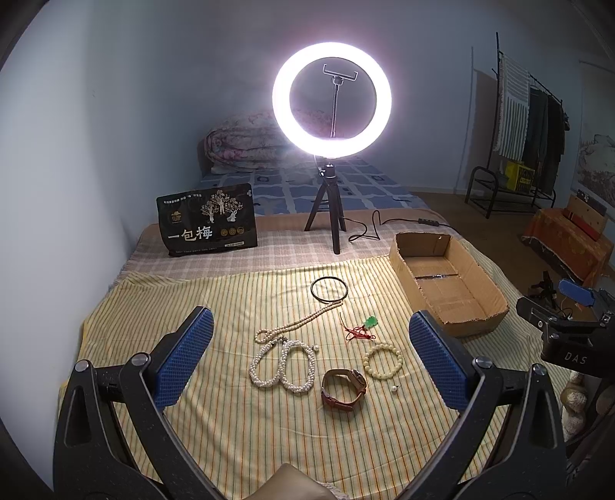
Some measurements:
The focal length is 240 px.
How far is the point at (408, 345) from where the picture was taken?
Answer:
0.328 metres
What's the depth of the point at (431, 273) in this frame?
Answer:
0.466 metres
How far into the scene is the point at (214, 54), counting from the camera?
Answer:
1.091 metres
